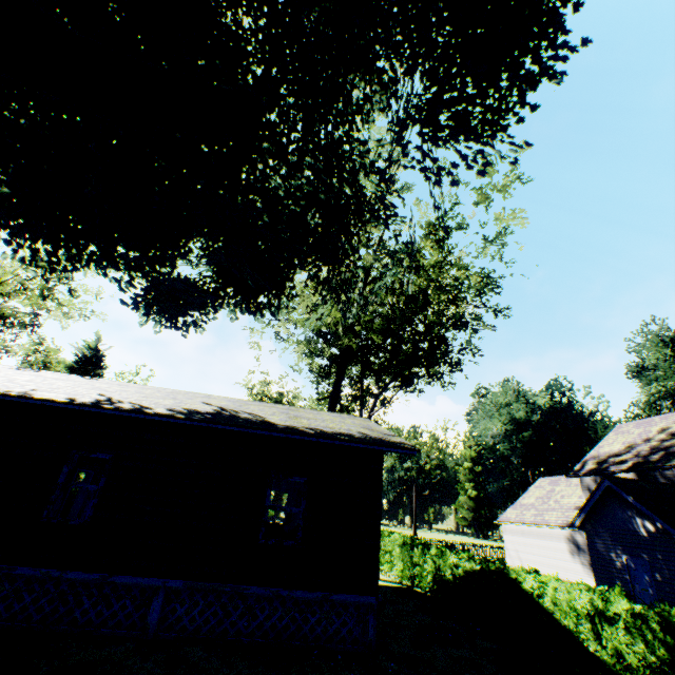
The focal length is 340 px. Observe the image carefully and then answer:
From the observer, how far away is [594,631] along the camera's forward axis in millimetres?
7395

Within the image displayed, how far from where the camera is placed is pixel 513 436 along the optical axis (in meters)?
67.0

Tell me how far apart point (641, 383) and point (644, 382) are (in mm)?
4117

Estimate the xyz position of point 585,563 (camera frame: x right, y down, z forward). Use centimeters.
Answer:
(1704, 1552, 2316)

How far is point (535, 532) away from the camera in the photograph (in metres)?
28.0

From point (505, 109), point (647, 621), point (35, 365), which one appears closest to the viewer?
point (647, 621)

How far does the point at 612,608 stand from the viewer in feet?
23.1

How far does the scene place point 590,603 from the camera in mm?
7594

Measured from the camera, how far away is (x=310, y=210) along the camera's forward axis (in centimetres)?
1398

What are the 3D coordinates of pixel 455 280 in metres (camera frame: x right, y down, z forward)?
(8.62, -4.21, 24.73)

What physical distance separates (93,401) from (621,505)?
22.6m

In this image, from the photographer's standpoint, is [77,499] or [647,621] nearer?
[647,621]

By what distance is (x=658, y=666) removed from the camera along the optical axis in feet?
20.1

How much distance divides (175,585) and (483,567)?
9665mm

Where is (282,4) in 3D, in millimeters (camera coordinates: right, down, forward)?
(-1175, -7063, 7164)

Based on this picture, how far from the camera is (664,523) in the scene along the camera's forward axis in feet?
46.4

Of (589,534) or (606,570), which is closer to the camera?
(606,570)

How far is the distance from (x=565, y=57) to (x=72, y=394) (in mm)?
16229

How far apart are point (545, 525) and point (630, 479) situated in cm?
1254

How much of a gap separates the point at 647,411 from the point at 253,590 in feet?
200

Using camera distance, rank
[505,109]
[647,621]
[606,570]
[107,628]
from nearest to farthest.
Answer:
1. [647,621]
2. [107,628]
3. [505,109]
4. [606,570]

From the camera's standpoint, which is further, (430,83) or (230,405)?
(230,405)

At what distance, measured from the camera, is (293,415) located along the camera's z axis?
12023 mm
